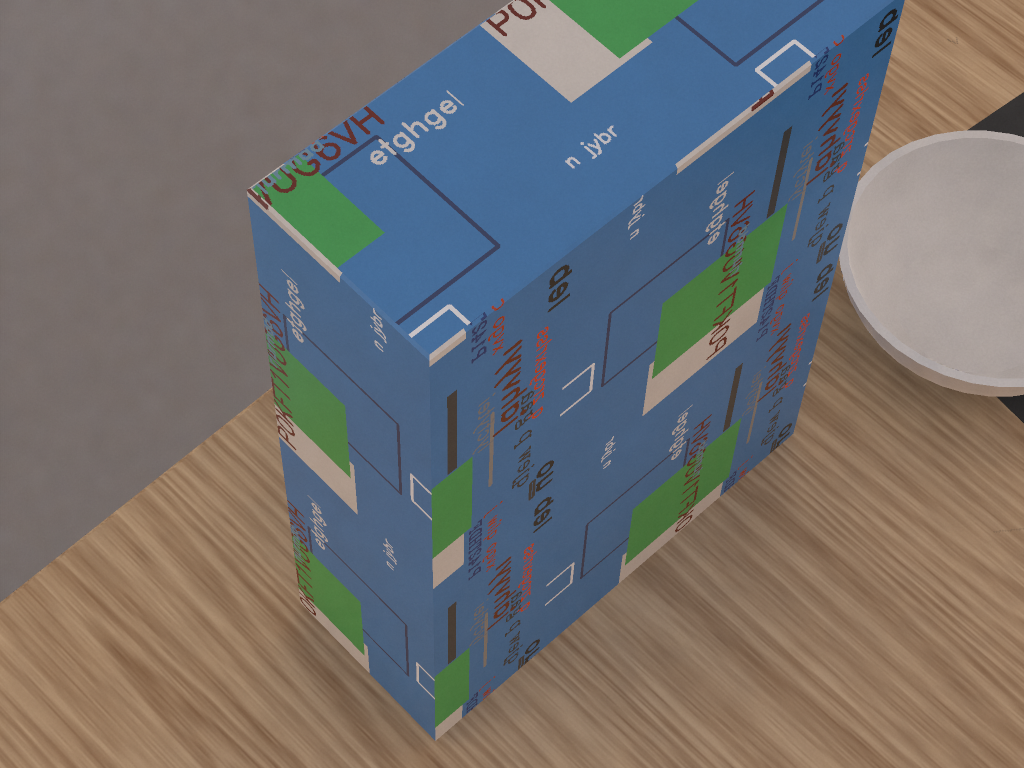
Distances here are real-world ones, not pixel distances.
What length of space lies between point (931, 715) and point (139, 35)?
58.8 cm

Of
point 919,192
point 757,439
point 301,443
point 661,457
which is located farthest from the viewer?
point 919,192

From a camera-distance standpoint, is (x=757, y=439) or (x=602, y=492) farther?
(x=757, y=439)

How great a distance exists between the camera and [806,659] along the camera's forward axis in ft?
2.258

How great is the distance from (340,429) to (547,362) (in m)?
0.058

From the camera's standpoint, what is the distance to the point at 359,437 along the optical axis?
0.556 meters

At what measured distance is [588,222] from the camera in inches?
19.98

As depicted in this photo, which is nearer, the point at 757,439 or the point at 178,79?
the point at 757,439

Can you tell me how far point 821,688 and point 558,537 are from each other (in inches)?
4.25

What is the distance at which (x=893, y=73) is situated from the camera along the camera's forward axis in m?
0.803

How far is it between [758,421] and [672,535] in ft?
0.149

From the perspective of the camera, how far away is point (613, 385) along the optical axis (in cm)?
58.0

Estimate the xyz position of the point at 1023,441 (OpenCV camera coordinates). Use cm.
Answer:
(16.2, 1.8, 72.9)

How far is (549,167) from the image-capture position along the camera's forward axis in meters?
0.515

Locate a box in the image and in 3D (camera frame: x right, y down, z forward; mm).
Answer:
(551, 312), at (9, -16, 520)

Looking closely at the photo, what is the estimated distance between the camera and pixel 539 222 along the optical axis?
0.507 metres

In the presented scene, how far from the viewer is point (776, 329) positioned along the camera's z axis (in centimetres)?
64.5

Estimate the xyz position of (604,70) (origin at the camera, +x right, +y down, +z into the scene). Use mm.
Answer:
(21, -72, 530)
